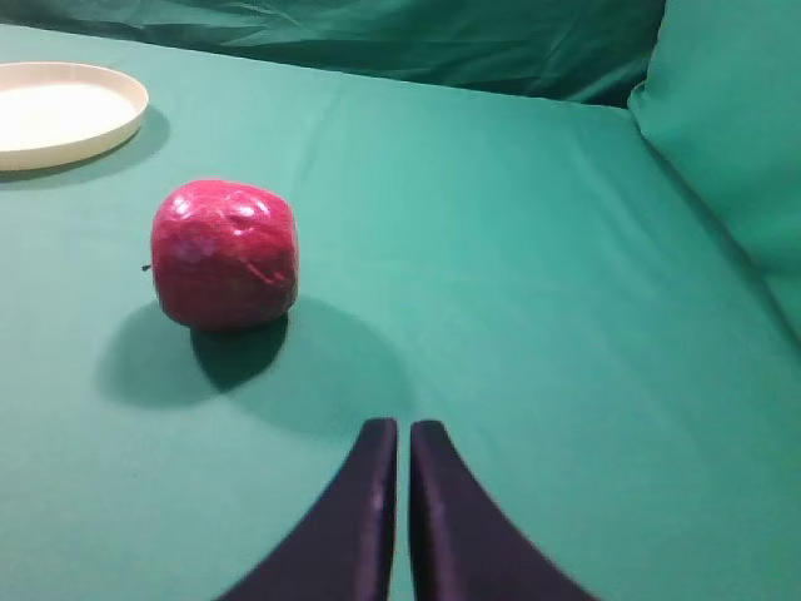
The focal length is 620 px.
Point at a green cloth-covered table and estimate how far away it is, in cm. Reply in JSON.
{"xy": [526, 288], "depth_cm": 40.1}
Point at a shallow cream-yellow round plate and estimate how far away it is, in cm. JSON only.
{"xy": [61, 114], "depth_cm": 52.8}
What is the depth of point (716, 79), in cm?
50.1
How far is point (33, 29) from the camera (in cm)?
70.8
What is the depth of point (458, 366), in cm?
33.9
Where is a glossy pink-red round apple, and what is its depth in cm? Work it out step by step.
Pixel: (223, 256)
Opposite edges: (220, 329), (228, 181)
Size in the image = √((228 − 220)² + (329 − 181)²) = 148 px
Actual size ≈ 7.5 cm
Depth = focal length × actual size ÷ size in the image = 620 × 7.5 ÷ 148 = 31.4 cm
